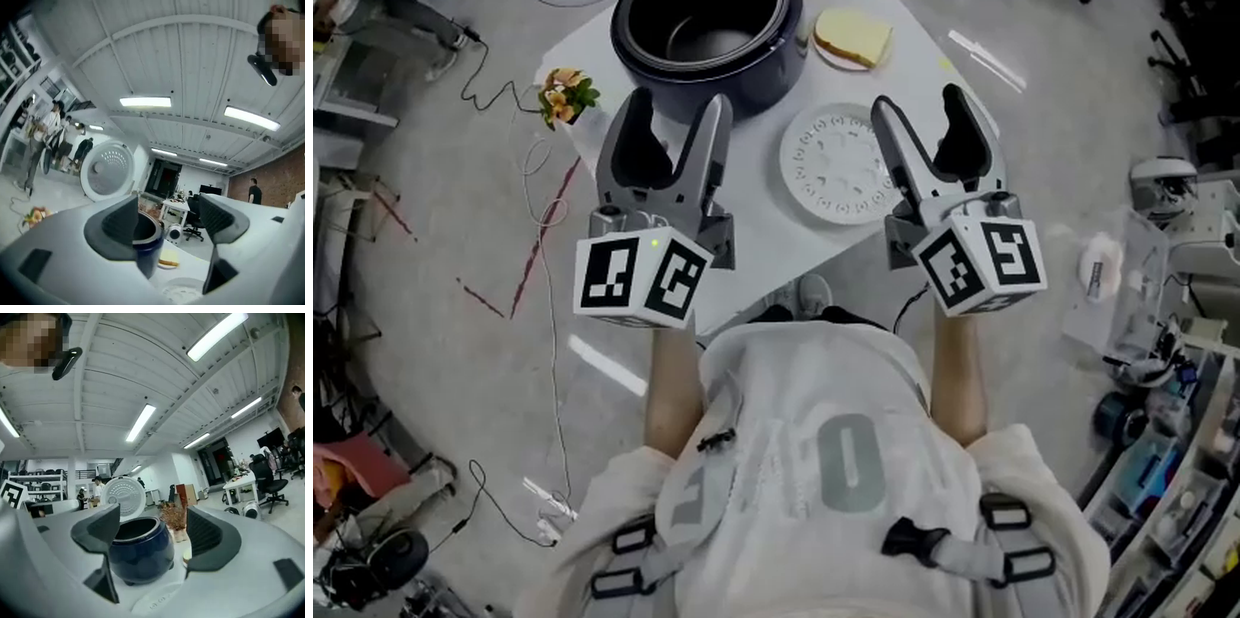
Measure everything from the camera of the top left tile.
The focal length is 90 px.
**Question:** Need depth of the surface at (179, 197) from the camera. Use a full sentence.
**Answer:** Judging by eye, the surface at (179, 197) is 2.72 metres from the camera.

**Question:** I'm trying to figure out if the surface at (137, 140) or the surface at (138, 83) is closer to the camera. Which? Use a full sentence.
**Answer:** When the surface at (137, 140) and the surface at (138, 83) are compared by distance to the camera, the closer is the surface at (138, 83).

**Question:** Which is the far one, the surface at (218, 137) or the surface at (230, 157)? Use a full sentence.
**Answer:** Between the surface at (218, 137) and the surface at (230, 157), the object deeper in the scene is the surface at (230, 157).

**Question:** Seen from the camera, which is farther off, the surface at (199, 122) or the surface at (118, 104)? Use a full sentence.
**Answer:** Of the surface at (199, 122) and the surface at (118, 104), the camera is farther from the surface at (118, 104).

